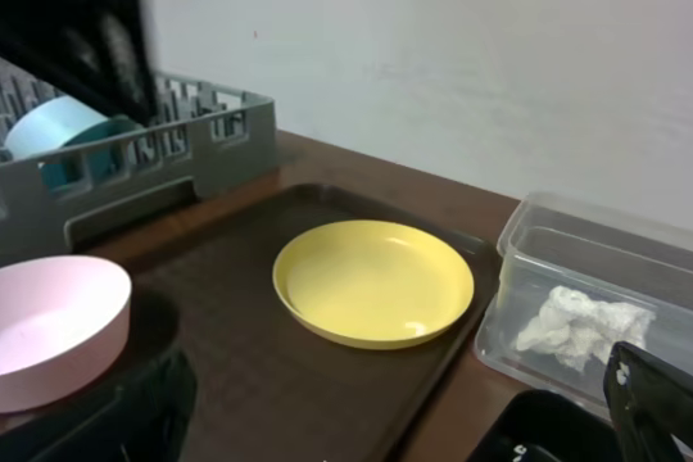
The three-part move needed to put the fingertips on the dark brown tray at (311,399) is 5.6 cm to the left, 15.4 cm down and 13.9 cm forward.
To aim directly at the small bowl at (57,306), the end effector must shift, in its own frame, down.
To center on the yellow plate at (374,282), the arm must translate left.
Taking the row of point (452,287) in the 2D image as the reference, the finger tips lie below it.
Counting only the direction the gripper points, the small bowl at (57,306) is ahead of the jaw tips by 19.1 cm.
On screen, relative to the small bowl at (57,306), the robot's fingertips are lower.
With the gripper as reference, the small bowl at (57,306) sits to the left.
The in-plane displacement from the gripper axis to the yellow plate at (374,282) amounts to 1.8 cm to the left and 14.2 cm down.
